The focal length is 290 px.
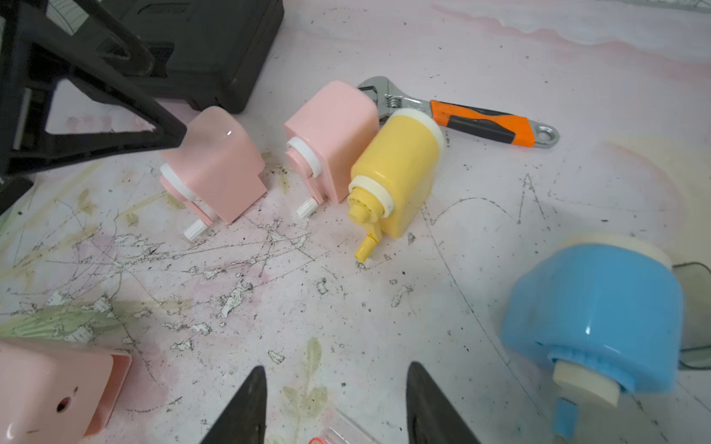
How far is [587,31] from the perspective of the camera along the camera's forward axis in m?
0.35

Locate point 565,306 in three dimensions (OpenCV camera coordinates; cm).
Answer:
(11.0, 4.2, 16.2)

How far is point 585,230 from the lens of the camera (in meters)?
0.26

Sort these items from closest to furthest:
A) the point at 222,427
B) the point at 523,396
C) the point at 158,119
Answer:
the point at 222,427 < the point at 158,119 < the point at 523,396

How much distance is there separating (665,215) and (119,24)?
0.44 meters

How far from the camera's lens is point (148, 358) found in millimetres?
233

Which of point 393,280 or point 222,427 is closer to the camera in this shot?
point 222,427

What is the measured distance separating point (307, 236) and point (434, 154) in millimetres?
131

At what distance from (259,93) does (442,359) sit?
0.33 meters

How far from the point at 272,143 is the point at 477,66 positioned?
25.0cm

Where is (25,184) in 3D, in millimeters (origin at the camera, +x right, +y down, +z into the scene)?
(-397, -41, 309)

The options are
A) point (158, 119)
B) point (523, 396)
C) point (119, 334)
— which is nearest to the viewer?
point (158, 119)

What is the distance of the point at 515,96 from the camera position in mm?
318

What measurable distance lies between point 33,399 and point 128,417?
79 millimetres

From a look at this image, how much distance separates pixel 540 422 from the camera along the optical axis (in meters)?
0.20

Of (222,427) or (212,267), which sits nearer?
(222,427)

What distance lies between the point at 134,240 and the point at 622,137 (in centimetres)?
48.7

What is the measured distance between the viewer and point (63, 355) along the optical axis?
0.17 meters

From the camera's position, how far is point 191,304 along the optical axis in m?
0.25

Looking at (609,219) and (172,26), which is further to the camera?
(172,26)

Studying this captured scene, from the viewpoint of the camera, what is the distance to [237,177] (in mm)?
242

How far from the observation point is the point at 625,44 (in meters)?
0.34

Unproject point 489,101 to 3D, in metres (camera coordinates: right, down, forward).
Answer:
(0.141, -0.120, 0.317)
